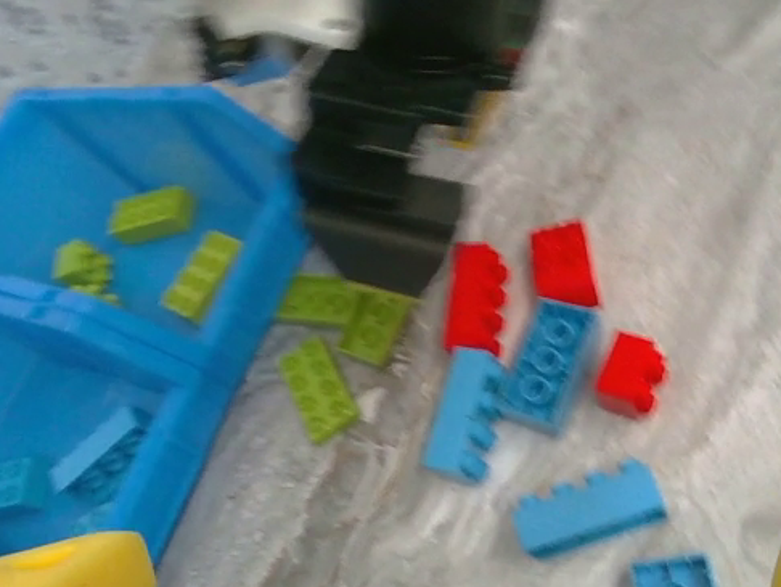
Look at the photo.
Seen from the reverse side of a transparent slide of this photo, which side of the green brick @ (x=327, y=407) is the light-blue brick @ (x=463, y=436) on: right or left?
Left.
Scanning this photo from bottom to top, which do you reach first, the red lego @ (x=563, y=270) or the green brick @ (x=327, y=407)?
The green brick.
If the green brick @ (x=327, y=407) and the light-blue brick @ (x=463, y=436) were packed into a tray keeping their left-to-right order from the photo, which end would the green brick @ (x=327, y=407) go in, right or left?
Left.
